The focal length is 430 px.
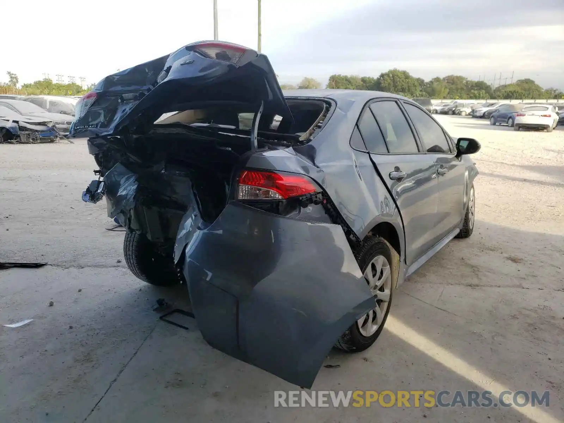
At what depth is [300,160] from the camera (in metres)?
2.26

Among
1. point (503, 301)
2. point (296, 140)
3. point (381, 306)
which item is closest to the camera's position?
point (296, 140)

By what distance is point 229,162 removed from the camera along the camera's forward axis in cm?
255

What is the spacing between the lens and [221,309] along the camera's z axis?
7.00 feet

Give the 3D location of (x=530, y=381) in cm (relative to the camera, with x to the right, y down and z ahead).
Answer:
(151, 103, 259)

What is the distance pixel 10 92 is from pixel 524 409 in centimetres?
4824

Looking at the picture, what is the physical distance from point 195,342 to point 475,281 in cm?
263

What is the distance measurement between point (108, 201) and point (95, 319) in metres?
0.92

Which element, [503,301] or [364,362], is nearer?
[364,362]

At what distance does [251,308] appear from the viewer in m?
2.05

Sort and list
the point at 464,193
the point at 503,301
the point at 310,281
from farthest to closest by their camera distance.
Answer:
the point at 464,193, the point at 503,301, the point at 310,281

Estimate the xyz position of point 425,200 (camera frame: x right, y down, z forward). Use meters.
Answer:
(1.17, -0.09, 3.49)

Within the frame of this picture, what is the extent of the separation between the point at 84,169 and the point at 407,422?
31.1 ft

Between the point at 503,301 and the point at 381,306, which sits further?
the point at 503,301

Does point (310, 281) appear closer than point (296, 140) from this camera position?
Yes

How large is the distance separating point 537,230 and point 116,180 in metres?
5.15

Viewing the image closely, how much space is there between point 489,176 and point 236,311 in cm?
921

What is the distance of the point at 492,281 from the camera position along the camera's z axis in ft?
13.1

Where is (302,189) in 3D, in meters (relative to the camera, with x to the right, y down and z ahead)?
(0.11, -0.11, 2.18)

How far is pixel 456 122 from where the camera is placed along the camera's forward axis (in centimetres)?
3186

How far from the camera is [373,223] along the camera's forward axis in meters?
2.66

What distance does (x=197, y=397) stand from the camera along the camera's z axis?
2455 mm

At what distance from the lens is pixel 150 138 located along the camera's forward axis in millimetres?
2754
